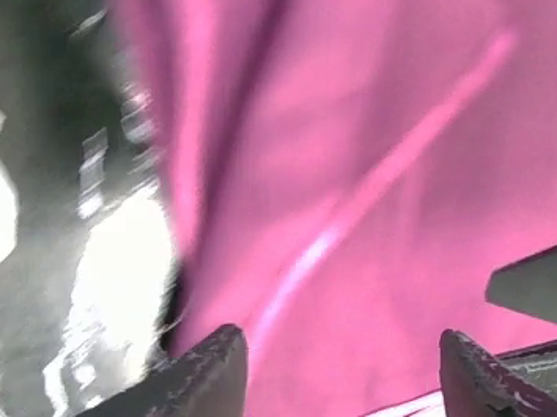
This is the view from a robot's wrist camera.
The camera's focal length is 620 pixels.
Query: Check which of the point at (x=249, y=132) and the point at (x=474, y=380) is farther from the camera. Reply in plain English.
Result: Between the point at (x=249, y=132) and the point at (x=474, y=380), the one lying at greater depth is the point at (x=249, y=132).
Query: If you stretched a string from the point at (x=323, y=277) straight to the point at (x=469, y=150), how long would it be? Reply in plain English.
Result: The vector from the point at (x=323, y=277) to the point at (x=469, y=150) has a length of 8.4 cm.
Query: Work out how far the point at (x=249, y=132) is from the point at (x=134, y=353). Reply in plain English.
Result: The actual distance between the point at (x=249, y=132) and the point at (x=134, y=353) is close to 9.0 cm.
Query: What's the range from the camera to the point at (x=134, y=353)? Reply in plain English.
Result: The point at (x=134, y=353) lies at roughly 22.7 cm from the camera.
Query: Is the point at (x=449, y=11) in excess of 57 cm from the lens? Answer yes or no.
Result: no
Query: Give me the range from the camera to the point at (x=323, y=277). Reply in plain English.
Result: Measured from the camera, the point at (x=323, y=277) is 24.9 cm away.
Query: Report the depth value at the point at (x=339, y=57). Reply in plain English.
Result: The camera is separated from the point at (x=339, y=57) by 22.6 cm.
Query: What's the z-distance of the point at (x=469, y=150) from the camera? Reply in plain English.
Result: Relative to the camera, the point at (x=469, y=150) sits at a depth of 25.9 cm.
